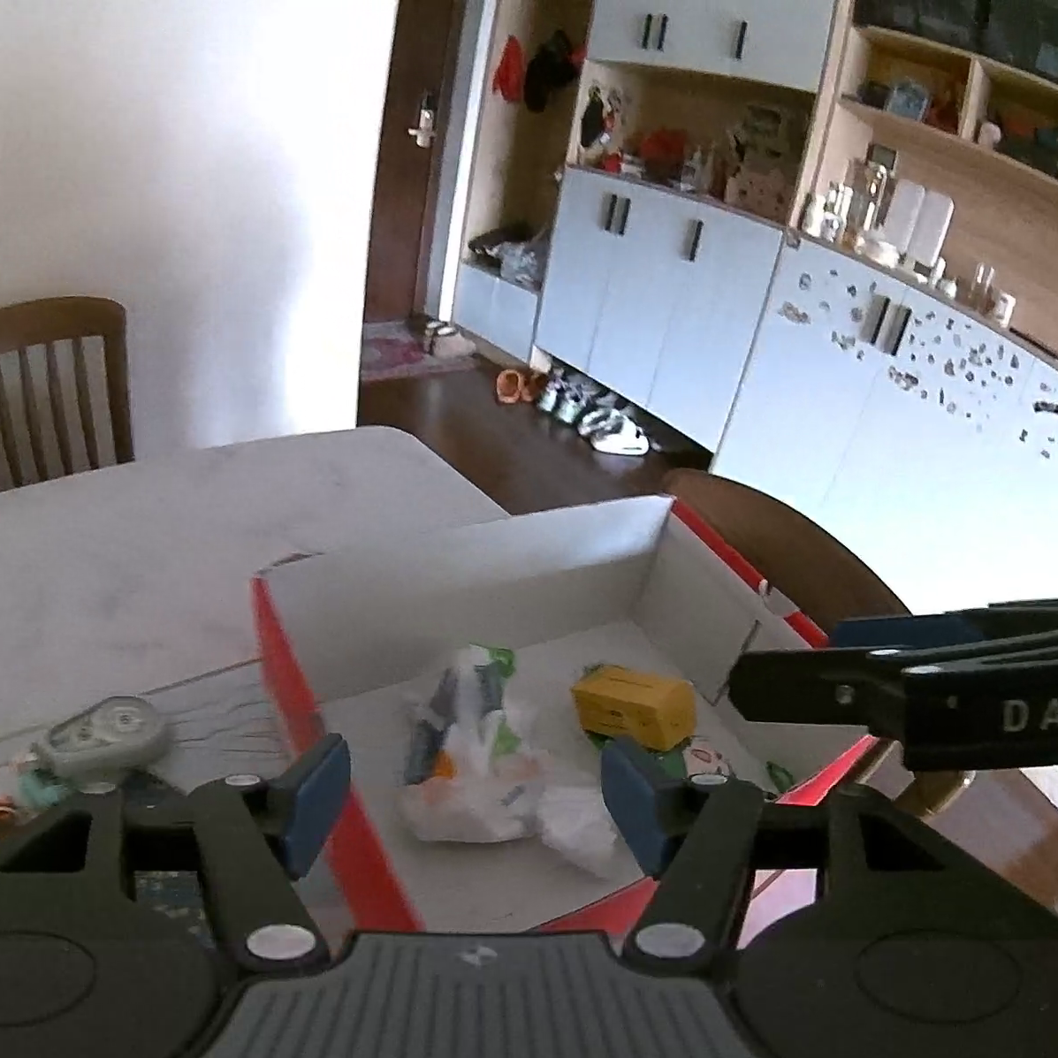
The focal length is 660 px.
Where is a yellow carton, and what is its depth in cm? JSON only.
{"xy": [631, 704], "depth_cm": 34.0}
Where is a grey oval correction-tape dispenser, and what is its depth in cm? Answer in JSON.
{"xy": [108, 734], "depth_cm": 30.5}
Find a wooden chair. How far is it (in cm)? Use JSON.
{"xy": [10, 399], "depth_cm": 87.7}
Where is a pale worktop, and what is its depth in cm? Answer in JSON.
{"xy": [41, 567], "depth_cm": 41.5}
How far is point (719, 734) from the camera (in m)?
0.389
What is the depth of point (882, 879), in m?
0.061
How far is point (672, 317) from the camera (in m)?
1.898
